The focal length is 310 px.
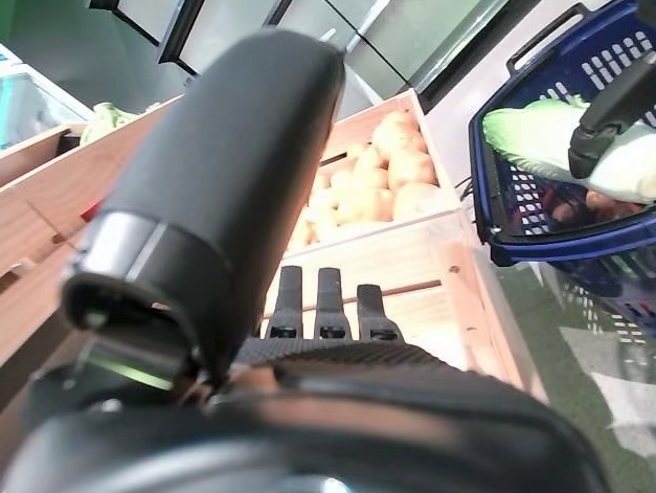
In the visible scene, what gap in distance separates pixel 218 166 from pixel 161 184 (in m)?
0.010

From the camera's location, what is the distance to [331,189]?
0.591 metres

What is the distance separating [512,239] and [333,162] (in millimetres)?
374

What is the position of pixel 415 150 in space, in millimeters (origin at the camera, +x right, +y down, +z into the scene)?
(115, -128, 433)

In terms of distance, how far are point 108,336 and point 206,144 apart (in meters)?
0.037

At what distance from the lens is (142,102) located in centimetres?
194.4

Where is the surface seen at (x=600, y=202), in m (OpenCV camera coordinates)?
(0.451, -0.073, 0.565)

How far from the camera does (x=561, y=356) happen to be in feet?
1.814

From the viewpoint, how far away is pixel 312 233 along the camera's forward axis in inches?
19.79

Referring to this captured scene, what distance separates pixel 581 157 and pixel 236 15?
210.4 centimetres

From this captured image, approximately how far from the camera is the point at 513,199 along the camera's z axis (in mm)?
464

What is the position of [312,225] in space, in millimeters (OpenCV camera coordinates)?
(-27, -34, 515)

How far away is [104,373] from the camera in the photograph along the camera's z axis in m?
0.047

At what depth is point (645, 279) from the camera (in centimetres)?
36.5

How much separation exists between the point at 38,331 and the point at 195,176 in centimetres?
36.5

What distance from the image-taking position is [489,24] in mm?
1626

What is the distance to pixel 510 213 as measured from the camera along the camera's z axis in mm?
432
